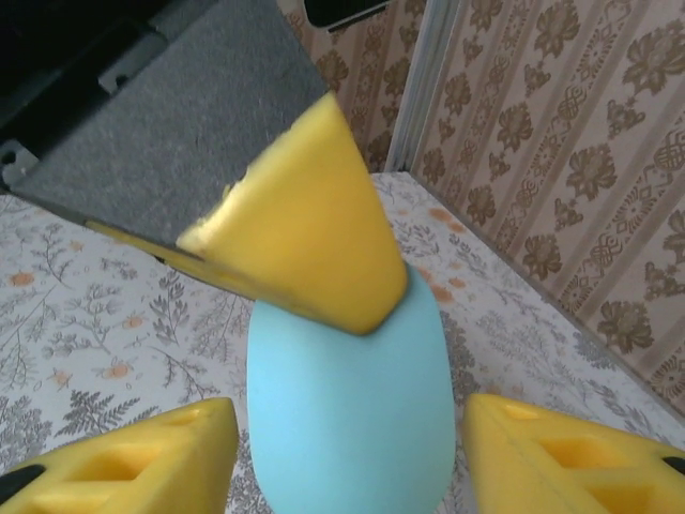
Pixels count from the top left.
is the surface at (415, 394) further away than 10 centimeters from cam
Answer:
no
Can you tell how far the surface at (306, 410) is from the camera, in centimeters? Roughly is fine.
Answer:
7 centimeters
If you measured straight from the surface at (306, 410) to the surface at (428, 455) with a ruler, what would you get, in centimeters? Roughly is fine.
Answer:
3 centimeters
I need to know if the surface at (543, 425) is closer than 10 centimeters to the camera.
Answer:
yes
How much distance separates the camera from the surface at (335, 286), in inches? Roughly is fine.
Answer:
3 inches
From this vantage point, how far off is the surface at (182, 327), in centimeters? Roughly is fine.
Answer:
42 centimeters
